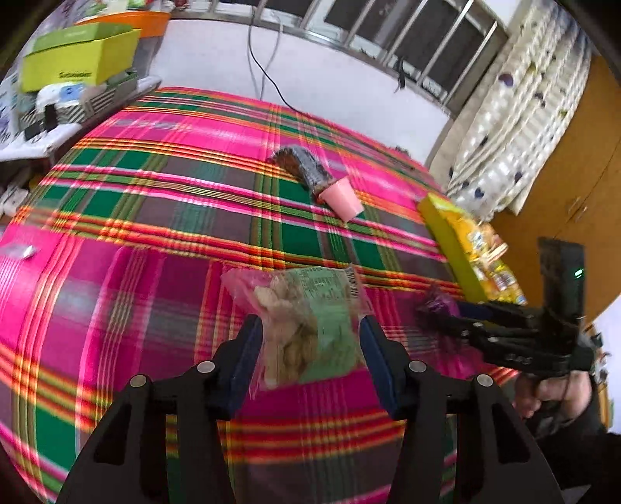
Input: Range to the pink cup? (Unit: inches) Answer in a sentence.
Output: The pink cup is at a depth of 9.7 in.
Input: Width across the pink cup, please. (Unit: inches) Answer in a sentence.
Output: A grasp on the pink cup requires a jaw opening of about 1.6 in.
